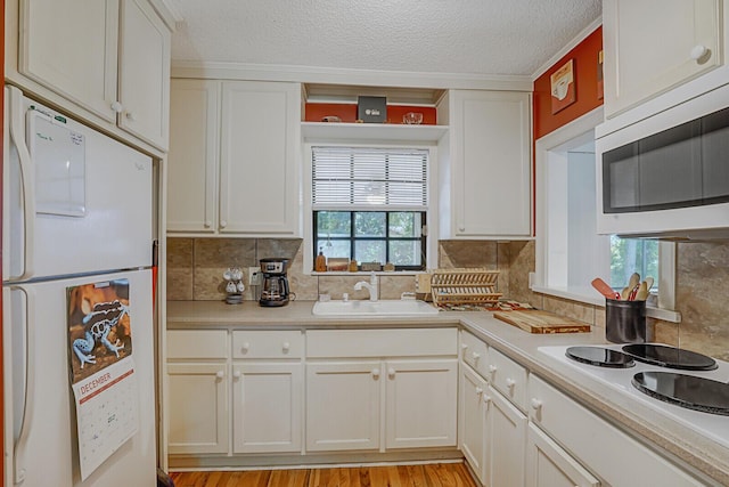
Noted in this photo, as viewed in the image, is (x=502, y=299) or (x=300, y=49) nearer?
(x=300, y=49)

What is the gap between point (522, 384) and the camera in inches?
58.6

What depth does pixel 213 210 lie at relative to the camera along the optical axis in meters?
2.34

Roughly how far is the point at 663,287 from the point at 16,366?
218 centimetres

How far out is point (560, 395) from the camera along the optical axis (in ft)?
4.07

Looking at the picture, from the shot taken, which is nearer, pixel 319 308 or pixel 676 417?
pixel 676 417

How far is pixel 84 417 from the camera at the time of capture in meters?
1.14

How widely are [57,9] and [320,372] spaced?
1.86 meters

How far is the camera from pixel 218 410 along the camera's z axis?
207cm

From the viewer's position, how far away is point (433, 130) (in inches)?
102

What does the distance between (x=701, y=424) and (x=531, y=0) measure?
1750mm

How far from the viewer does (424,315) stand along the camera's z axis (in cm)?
220

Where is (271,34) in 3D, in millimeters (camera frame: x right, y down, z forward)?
(-498, -1118, 1988)

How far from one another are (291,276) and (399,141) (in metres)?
1.28

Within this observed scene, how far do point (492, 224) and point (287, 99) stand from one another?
5.15ft

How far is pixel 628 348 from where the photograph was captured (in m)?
1.43

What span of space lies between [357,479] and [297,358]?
0.75 metres

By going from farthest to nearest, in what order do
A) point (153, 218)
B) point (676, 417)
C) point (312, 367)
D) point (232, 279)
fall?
point (232, 279) > point (312, 367) > point (153, 218) > point (676, 417)

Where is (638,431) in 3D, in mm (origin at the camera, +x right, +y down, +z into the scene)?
(663, 455, 897)

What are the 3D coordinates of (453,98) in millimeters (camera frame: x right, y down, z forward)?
(593, -960, 2459)

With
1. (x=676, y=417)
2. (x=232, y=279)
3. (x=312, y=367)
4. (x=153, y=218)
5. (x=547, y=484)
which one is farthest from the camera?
(x=232, y=279)

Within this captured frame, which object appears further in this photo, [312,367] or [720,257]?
[312,367]

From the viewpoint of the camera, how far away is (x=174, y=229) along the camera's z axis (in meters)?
2.32
